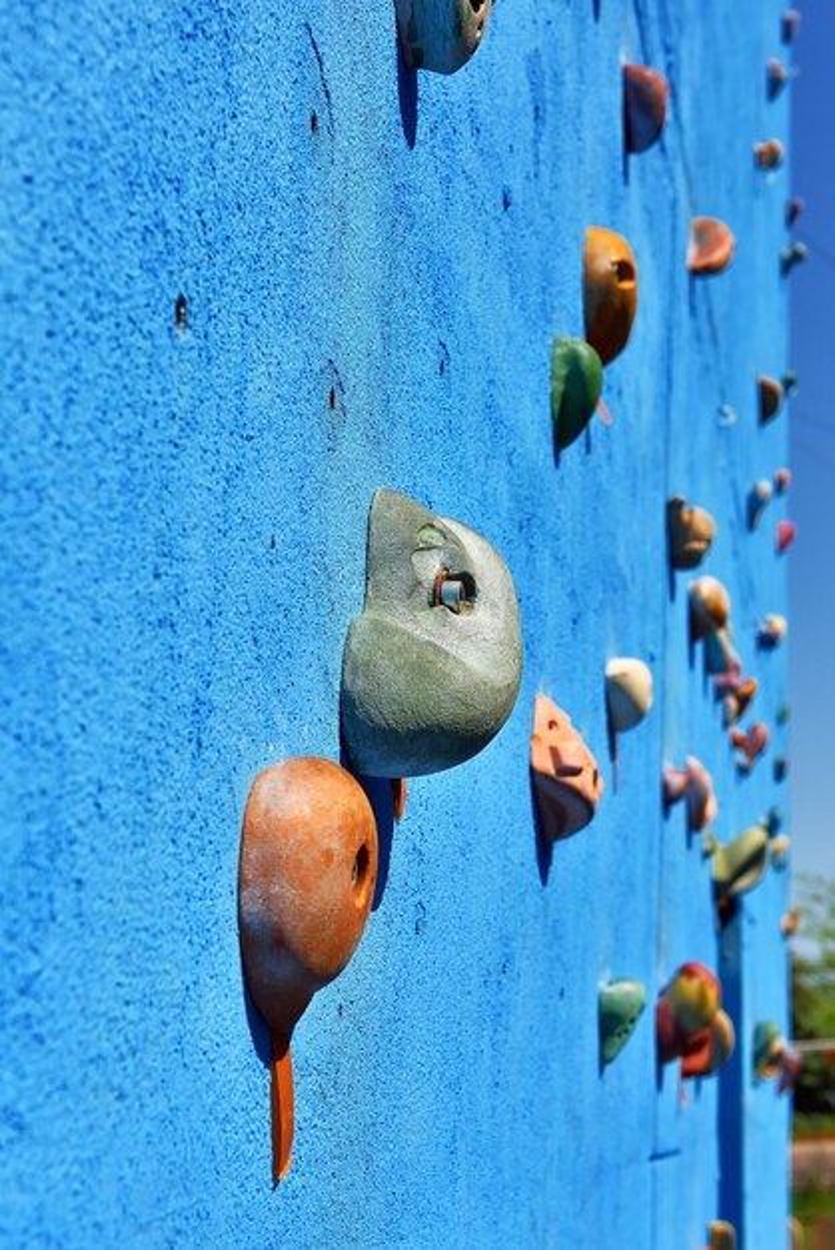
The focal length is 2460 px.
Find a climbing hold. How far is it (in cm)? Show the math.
Position in the image: (302, 901)
Edges: (274, 1177), (314, 757)
Size in pixels = √((314 - 274)² + (1177 - 757)²) = 422 px
True size ≈ 17.4 cm
Depth = focal length × true size / size in pixels = 2460 × 17.4 / 422 = 101.4 cm
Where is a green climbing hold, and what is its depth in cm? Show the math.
Position in the image: (574, 388)
Edges: (568, 446), (578, 340)
Size in pixels = √((578 - 568)² + (446 - 340)²) = 106 px
True size ≈ 7.0 cm
Depth = focal length × true size / size in pixels = 2460 × 7.0 / 106 = 162.5 cm
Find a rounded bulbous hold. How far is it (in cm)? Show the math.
Position in the image: (428, 645)
Edges: (418, 775), (436, 516)
Size in pixels = √((436 - 418)² + (775 - 516)²) = 260 px
True size ≈ 12.1 cm
Depth = focal length × true size / size in pixels = 2460 × 12.1 / 260 = 114.5 cm
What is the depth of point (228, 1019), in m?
0.990
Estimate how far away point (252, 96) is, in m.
1.007
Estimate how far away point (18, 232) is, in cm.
84.2
